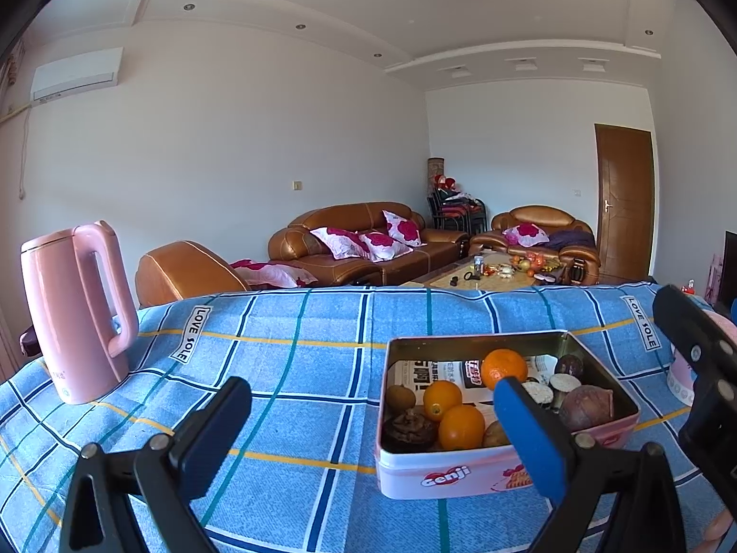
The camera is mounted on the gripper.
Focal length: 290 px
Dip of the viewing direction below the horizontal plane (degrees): 16 degrees
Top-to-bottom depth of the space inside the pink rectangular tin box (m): 0.04 meters
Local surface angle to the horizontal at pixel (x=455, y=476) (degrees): 89 degrees
